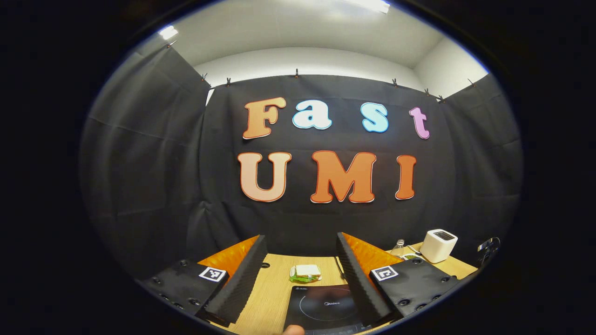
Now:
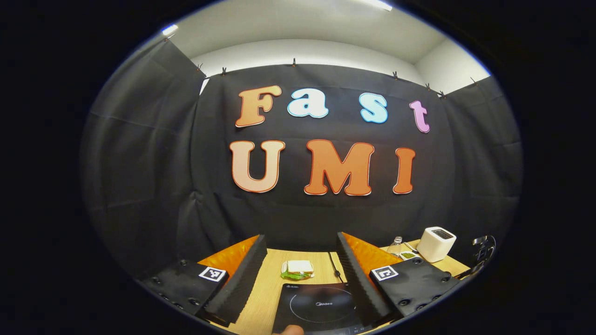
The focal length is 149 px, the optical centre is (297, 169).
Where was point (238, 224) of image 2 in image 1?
[246, 232]
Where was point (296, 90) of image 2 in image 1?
[300, 101]
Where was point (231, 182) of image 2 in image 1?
[240, 192]
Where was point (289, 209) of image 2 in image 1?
[296, 216]
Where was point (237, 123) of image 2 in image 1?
[244, 135]
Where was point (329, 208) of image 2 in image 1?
[335, 215]
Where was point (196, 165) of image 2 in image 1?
[205, 175]
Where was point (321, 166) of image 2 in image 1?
[326, 176]
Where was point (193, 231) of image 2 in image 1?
[202, 238]
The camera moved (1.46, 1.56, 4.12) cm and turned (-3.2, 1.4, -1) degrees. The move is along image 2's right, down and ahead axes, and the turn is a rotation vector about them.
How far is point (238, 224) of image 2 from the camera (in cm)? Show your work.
Same point in image 1: (246, 232)
Lens distortion: too large to triangulate
Estimated depth ≈ 79.3 cm
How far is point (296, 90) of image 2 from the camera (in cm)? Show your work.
Same point in image 1: (300, 101)
Lens distortion: too large to triangulate
Estimated depth ≈ 84.0 cm
